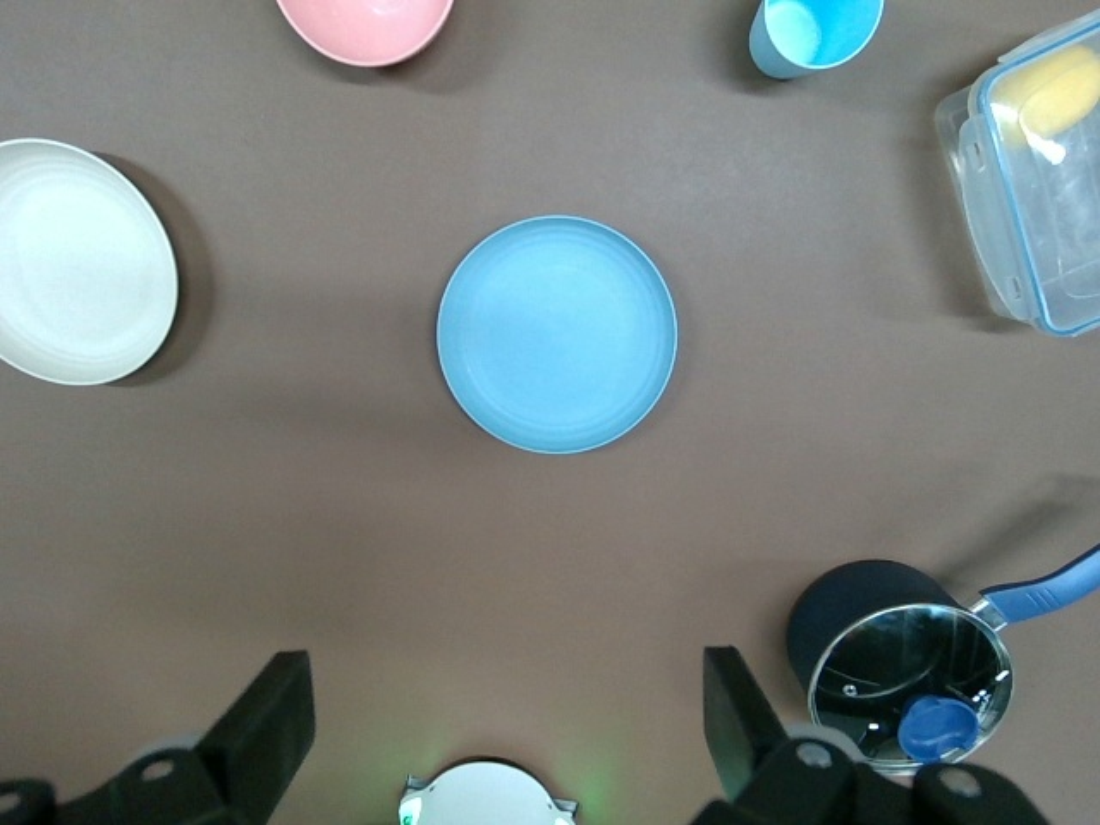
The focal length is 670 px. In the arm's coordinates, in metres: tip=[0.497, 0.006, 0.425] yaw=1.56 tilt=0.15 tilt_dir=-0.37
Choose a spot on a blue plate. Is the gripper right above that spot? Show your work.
Blue plate: at (557, 332)
Spot straight below the gripper: (563, 357)
Gap right in the image ≈ -0.004 m
Gap up in the image ≈ 0.021 m
Image right, in the arm's axes = (cos(yaw), sin(yaw)) = (cos(1.56), sin(1.56)) = (0.011, 1.000)
Image up, in the arm's axes = (-sin(yaw), cos(yaw)) = (-1.000, 0.011)
Move = gap right * image right + gap up * image up = -0.004 * (0.011, 1.000) + 0.021 * (-1.000, 0.011) = (-0.021, -0.004) m
New position = tip + move = (0.497, 0.006) + (-0.021, -0.004) = (0.476, 0.002) m
Distance to move = sqrt((-0.021)^2 + (-0.004)^2) = 0.021 m
Lined up (within 0.02 m)? 0.021 >= 0.02, so no
